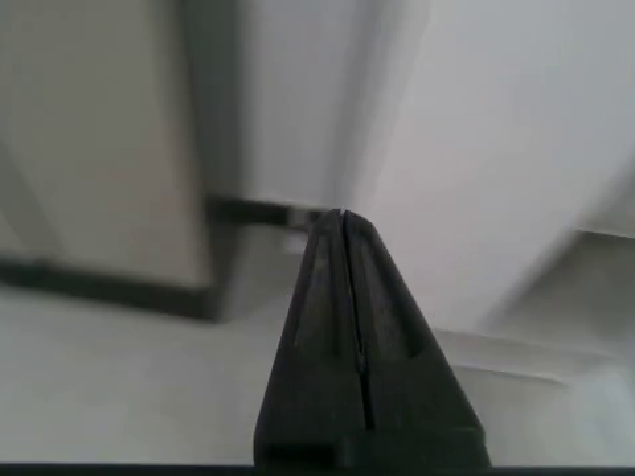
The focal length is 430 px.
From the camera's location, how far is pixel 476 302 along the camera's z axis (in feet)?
2.26

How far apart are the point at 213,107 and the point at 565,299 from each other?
70.5cm

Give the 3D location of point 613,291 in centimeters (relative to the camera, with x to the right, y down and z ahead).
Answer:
(53.1, 9.6, 78.1)

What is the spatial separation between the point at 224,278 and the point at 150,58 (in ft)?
1.50

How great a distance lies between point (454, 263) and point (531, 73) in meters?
0.29

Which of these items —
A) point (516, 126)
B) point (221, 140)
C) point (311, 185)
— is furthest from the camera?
point (311, 185)

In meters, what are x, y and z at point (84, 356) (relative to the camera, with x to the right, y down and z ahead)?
(-0.441, 0.223, 0.797)

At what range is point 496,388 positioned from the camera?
0.86 metres

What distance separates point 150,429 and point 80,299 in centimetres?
30.7

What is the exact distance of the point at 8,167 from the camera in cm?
55.7

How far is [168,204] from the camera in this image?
58.4 cm

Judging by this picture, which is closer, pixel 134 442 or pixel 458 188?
pixel 458 188

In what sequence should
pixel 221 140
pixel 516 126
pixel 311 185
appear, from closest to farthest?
pixel 516 126, pixel 221 140, pixel 311 185

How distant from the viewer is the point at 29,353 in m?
0.79

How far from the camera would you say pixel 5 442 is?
2.285 feet

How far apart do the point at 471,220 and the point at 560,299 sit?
0.39 m

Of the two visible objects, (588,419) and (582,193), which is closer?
(582,193)

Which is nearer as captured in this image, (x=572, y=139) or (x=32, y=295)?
(x=572, y=139)

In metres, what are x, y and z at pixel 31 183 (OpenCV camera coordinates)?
(-0.390, -0.075, 0.575)

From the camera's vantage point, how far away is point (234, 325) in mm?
871

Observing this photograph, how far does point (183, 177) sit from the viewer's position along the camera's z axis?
0.54 metres

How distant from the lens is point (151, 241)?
0.65m

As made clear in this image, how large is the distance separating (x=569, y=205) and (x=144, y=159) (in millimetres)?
509
